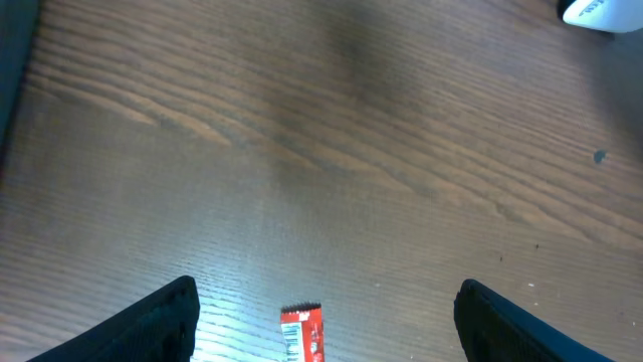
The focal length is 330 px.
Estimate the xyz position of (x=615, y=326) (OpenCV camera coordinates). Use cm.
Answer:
(27.8, 13.8, 30.8)

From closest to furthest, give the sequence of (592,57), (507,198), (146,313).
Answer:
(146,313) < (507,198) < (592,57)

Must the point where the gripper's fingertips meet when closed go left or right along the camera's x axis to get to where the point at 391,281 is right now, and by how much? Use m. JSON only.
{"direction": "right", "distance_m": 0.059}

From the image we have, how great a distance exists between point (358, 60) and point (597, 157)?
0.255 m

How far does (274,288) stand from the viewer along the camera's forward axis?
0.266m

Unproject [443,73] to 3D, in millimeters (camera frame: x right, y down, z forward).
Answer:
(111, -99, 301)

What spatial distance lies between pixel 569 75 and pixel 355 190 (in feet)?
0.813

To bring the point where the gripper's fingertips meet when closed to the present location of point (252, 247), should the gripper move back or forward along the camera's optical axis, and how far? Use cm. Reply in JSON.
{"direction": "forward", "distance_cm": 17.1}

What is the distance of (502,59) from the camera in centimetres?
31.2

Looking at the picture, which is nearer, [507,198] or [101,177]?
[101,177]

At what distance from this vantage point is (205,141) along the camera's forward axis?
26.6 cm

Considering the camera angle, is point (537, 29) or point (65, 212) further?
point (537, 29)

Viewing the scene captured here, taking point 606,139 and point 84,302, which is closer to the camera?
point 84,302

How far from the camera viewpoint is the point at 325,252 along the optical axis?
10.79 inches

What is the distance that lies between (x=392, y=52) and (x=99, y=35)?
24.5 cm

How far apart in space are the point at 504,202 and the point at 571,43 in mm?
178

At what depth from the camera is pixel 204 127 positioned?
0.267m

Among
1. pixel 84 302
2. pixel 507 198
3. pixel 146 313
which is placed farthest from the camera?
pixel 507 198

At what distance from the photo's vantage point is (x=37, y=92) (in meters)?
0.251

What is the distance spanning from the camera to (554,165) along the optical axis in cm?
31.1

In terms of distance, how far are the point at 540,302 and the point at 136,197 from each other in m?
0.364

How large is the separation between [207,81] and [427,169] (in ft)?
0.668

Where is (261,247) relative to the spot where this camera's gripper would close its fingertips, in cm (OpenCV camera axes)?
(-5.0, 2.1, 17.2)

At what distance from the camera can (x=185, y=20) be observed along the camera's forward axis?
0.889 ft

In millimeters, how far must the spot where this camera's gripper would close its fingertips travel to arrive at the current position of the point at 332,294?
187

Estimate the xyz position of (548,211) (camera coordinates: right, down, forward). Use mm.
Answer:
(213, 29, 306)

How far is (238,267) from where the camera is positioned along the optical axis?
263 millimetres
